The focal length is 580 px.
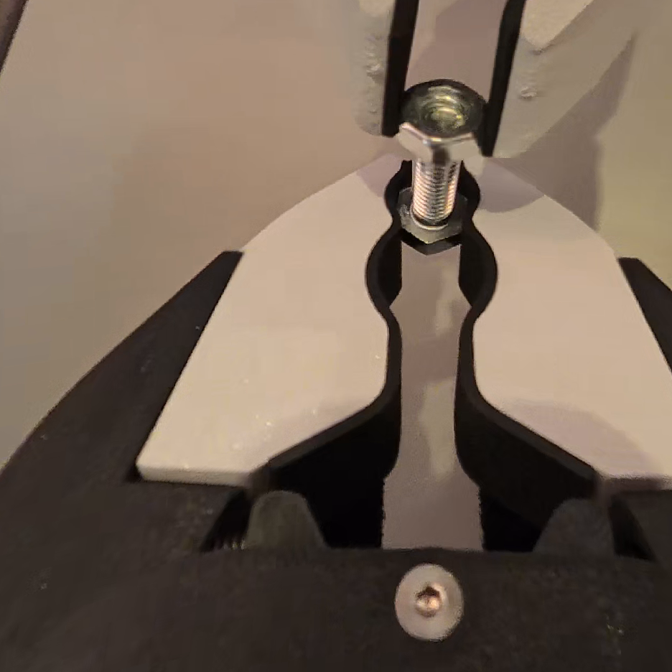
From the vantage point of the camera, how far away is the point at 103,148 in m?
0.319

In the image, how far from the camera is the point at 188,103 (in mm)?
303

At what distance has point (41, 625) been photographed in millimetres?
64

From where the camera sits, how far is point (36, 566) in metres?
0.067

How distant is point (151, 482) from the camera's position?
72 mm
